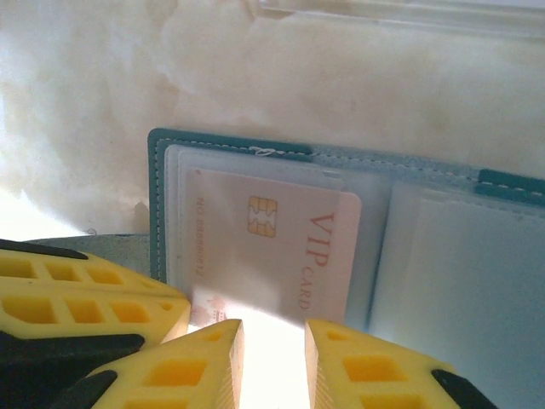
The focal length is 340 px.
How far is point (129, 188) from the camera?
130 millimetres

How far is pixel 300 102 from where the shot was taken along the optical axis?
0.313 feet

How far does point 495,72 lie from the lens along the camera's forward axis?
0.076m

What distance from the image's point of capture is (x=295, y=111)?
3.80 inches

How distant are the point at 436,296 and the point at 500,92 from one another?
0.171 feet

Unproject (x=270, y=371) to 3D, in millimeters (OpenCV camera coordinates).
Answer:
(-1, 54, 110)

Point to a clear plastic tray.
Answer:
(383, 9)

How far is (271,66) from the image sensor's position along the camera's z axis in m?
0.096

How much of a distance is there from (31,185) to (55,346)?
0.389 feet

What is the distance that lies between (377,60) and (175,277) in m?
0.093

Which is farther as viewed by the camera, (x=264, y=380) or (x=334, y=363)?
(x=264, y=380)

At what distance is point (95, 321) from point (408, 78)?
9.9cm

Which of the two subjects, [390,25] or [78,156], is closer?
[390,25]

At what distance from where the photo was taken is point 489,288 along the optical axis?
8.4 cm

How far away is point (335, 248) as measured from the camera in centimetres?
9.1

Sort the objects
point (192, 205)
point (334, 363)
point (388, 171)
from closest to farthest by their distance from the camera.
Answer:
1. point (334, 363)
2. point (388, 171)
3. point (192, 205)

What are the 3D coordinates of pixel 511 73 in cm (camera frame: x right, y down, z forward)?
(5.4, -3.0, 7.5)

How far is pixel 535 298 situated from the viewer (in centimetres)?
8.1
